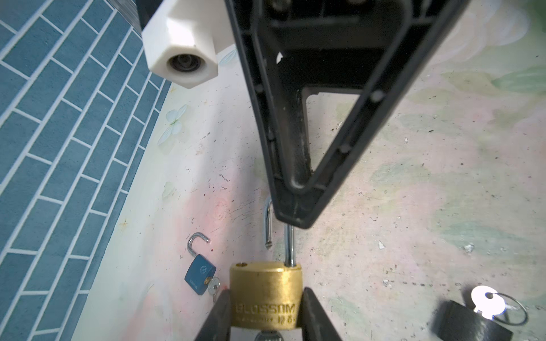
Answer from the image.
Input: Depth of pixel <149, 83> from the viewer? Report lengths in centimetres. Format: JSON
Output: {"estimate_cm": 56.5}
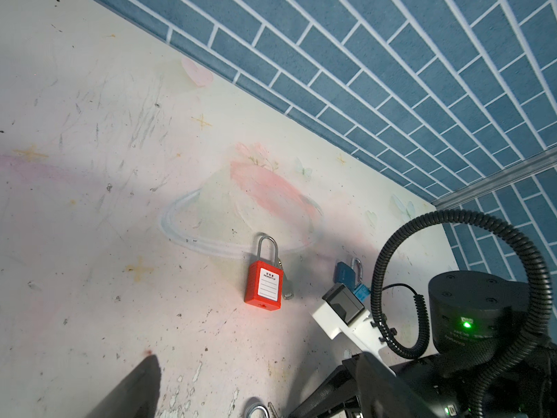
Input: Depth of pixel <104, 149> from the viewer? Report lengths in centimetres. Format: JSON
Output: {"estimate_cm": 24.0}
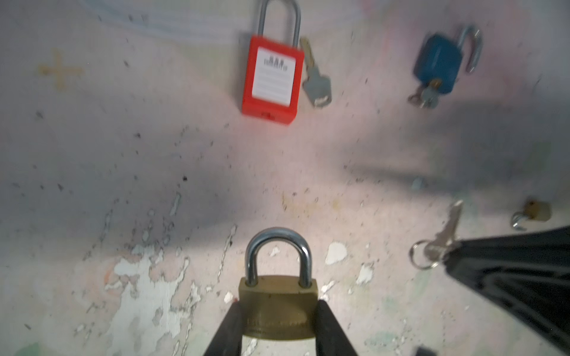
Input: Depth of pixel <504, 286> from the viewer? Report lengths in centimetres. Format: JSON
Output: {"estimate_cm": 9.3}
